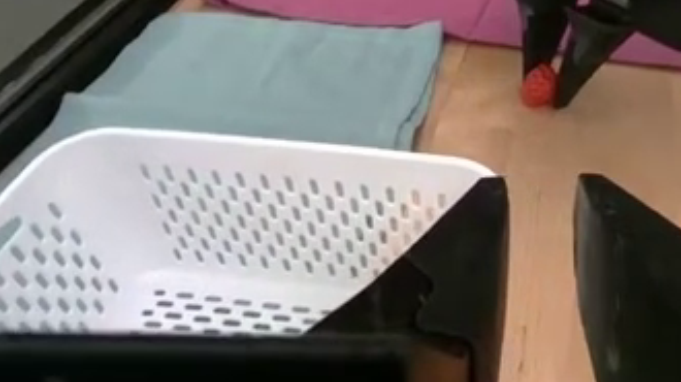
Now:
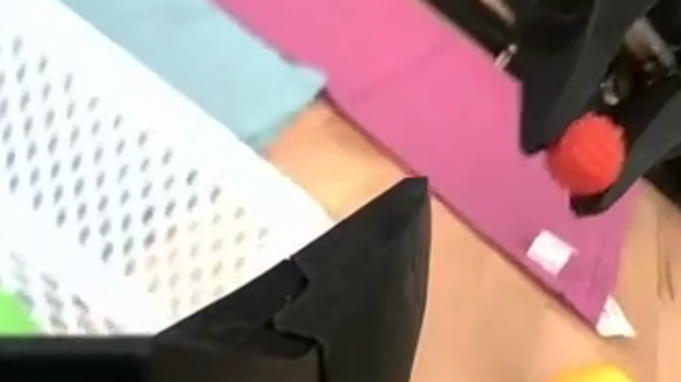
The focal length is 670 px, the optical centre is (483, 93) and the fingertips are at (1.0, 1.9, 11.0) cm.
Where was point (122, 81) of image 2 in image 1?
[272, 157]
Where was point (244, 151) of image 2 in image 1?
[386, 152]
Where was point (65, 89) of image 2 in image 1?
[242, 184]
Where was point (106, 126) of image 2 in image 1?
[286, 192]
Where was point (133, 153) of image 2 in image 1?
[316, 200]
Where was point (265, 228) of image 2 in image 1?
[440, 194]
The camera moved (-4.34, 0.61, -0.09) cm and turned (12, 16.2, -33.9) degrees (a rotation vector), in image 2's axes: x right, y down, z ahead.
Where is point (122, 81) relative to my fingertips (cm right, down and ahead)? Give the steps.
Same point in image 1: (272, 157)
Lens distortion: small
With the camera's turn undone = (272, 157) rotated by (-12, -16.2, 33.9) degrees = (-5, 100)
Parallax in x = -5 - 122 = -127 px
Pixels from centre = -5 - 483 = -488 px
Depth = (focal length * move right - pixels from centre * move ahead) / parallax = (670 * (-4.34) - (-488) * (-0.09)) / (-127) = (-2907.8 - 43.92) / (-127) = -2951.72 / (-127) = 23.2 cm
Right of the camera = (x - centre x) * depth / focal length = (122 - 483) * 23.2 / 670 = -12.5 cm
Down from the camera = (y - centre y) * depth / focal length = (81 - 93) * 23.2 / 670 = -0.4 cm
Offset = (right, down, depth) - fingertips = (-12.5, -0.4, 23.2) - (1.0, 1.9, 11.0) = (-13.5, -2.3, 12.2) cm
Would the fingertips close on that exact spot? no
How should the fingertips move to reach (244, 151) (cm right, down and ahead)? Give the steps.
Same point in image 1: (386, 152)
Lens distortion: small
With the camera's turn undone = (386, 152) rotated by (-12, -16.2, 33.9) degrees = (120, 169)
Parallax in x = 120 - 244 = -124 px
Pixels from centre = 120 - 483 = -363 px
Depth = (focal length * move right - pixels from centre * move ahead) / parallax = (670 * (-4.34) - (-363) * (-0.09)) / (-124) = (-2907.8 - 32.67) / (-124) = -2940.47 / (-124) = 23.7 cm
Right of the camera = (x - centre x) * depth / focal length = (244 - 483) * 23.7 / 670 = -8.5 cm
Down from the camera = (y - centre y) * depth / focal length = (151 - 93) * 23.7 / 670 = 2.1 cm
Offset = (right, down, depth) - fingertips = (-8.5, 2.1, 23.7) - (1.0, 1.9, 11.0) = (-9.5, 0.2, 12.7) cm
Would the fingertips close on that exact spot? no
